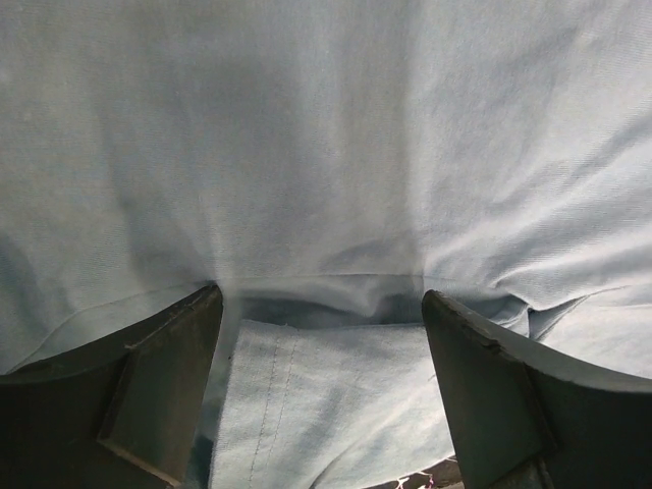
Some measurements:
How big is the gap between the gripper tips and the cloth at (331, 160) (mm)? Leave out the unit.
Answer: 52
